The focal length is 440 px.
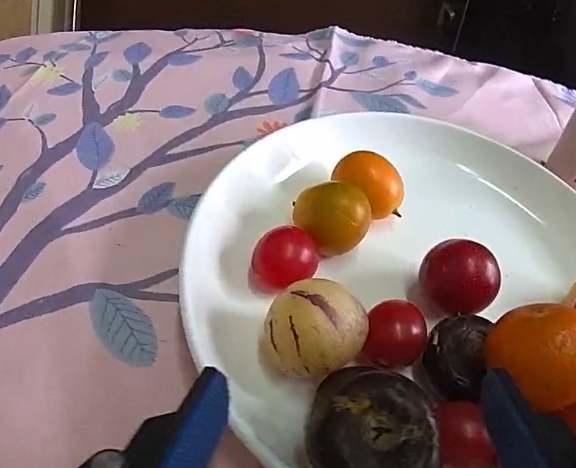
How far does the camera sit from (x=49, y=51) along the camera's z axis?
36.2cm

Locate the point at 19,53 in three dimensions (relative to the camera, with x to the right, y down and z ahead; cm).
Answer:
(-27.6, -18.3, 36.0)

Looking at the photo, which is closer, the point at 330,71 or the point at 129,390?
the point at 129,390

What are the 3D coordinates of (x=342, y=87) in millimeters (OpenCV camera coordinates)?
(43, -124, 356)

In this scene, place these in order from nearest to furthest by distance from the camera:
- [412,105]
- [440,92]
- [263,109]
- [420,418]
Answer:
[420,418] < [263,109] < [412,105] < [440,92]

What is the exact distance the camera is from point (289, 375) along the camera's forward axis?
6.33 inches

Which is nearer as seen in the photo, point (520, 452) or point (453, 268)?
point (520, 452)

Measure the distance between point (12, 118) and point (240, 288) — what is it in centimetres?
24.7

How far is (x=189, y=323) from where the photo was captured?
0.158 m

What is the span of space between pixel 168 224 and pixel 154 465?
0.577 feet

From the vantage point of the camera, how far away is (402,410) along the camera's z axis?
0.403ft

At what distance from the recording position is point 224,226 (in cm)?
20.6

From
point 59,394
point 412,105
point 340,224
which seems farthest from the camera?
point 412,105

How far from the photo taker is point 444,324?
0.174 metres

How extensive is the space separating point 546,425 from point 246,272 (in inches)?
5.95

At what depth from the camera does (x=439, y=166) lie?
0.276 meters

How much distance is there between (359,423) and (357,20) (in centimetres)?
97.6

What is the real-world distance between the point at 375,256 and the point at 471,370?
3.39 inches

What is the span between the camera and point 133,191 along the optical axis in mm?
253

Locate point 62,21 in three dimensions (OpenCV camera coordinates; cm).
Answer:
(-51.2, -46.9, 80.6)

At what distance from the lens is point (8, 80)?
329 millimetres

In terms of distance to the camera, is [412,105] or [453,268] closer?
[453,268]

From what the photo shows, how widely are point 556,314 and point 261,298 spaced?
0.126 meters
